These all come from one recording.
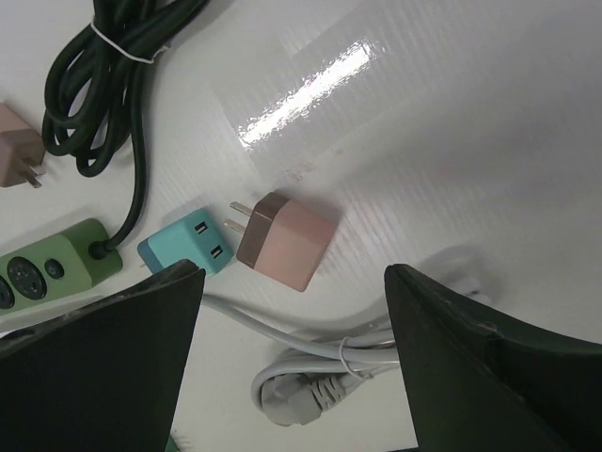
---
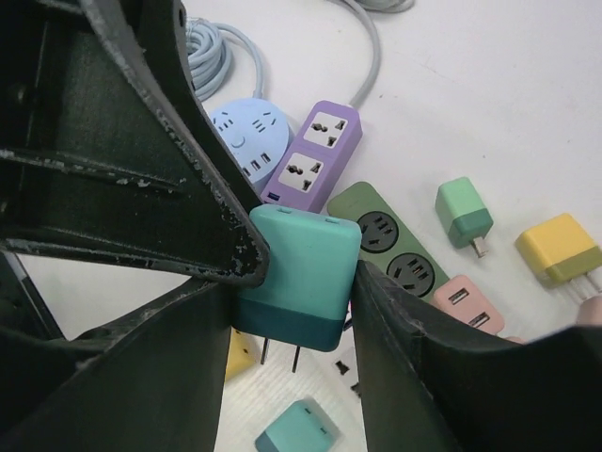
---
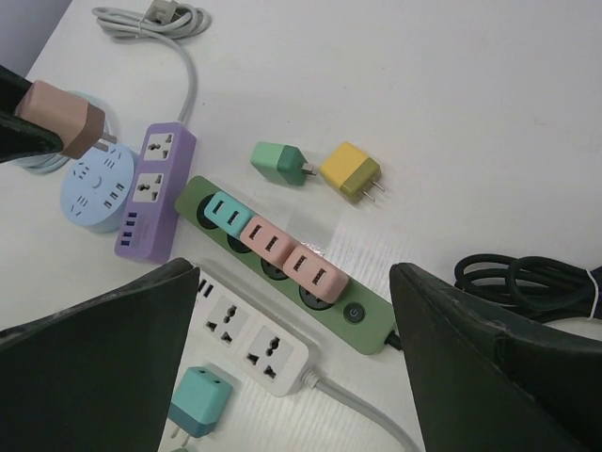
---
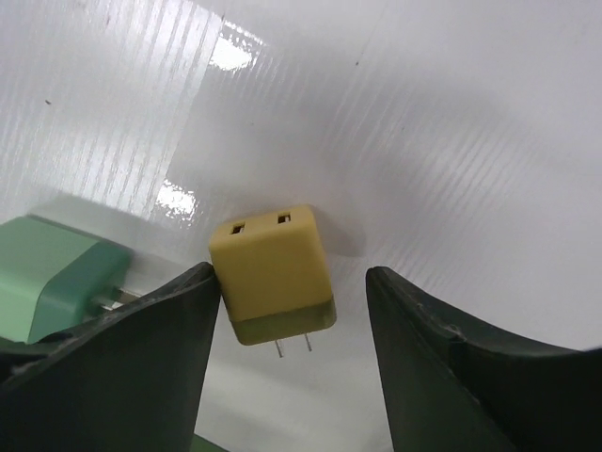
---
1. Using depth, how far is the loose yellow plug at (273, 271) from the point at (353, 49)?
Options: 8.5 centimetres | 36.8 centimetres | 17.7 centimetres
8.5 centimetres
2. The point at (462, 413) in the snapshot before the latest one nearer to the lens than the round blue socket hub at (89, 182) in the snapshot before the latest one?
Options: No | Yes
Yes
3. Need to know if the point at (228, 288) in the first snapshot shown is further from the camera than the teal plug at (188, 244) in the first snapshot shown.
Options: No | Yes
Yes
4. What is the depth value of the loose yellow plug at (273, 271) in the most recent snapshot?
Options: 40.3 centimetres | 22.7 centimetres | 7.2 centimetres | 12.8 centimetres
12.8 centimetres
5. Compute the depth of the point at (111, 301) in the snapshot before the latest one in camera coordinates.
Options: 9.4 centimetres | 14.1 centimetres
9.4 centimetres
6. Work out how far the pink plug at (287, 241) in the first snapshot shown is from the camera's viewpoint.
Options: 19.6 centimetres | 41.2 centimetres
19.6 centimetres
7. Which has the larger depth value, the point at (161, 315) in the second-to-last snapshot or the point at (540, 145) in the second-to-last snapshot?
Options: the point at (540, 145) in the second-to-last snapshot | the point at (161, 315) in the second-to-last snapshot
the point at (540, 145) in the second-to-last snapshot
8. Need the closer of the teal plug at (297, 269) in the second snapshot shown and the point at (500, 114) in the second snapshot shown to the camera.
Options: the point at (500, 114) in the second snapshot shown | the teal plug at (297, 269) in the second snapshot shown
the teal plug at (297, 269) in the second snapshot shown
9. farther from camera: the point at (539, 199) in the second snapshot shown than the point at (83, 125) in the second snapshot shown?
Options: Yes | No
Yes
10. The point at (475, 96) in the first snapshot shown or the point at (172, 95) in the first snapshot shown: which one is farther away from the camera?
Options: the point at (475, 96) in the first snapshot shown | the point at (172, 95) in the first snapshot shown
the point at (172, 95) in the first snapshot shown
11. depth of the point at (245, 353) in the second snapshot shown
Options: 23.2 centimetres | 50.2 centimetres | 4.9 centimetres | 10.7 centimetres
10.7 centimetres
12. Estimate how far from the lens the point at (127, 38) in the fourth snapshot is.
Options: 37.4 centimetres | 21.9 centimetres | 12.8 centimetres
12.8 centimetres
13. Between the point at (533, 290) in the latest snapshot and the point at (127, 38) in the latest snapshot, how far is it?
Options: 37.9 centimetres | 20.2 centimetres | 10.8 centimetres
20.2 centimetres
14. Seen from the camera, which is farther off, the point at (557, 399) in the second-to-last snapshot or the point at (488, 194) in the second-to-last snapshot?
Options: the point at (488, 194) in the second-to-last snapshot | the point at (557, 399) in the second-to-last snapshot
the point at (488, 194) in the second-to-last snapshot
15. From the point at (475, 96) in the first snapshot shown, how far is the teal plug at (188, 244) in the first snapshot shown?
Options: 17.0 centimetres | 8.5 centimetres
17.0 centimetres
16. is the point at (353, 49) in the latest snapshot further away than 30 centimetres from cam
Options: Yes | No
No
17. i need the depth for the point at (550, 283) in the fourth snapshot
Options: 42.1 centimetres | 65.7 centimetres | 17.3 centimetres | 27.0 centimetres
17.3 centimetres
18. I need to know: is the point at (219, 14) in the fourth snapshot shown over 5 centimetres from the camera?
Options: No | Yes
Yes
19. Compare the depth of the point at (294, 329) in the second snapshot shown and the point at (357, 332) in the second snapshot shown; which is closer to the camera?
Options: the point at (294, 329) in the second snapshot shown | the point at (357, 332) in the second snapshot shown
the point at (357, 332) in the second snapshot shown
